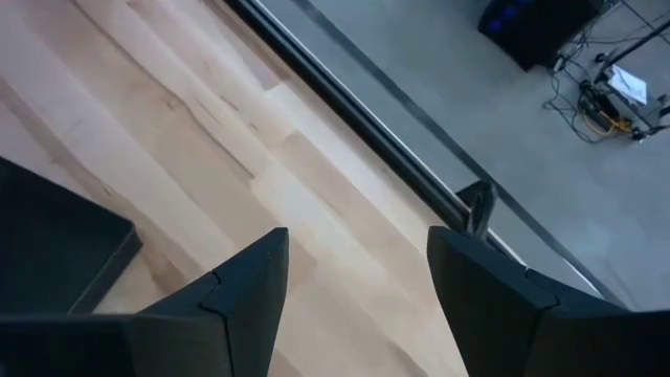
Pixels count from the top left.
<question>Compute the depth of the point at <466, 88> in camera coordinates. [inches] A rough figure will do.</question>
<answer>76 in.</answer>
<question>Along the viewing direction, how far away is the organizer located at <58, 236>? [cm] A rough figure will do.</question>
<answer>24 cm.</answer>
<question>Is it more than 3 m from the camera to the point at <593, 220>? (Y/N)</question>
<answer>N.</answer>
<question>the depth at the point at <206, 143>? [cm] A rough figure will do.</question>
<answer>32 cm.</answer>
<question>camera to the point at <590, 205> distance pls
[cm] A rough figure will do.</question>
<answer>188 cm.</answer>
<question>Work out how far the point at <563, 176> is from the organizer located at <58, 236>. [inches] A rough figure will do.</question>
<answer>88 in.</answer>
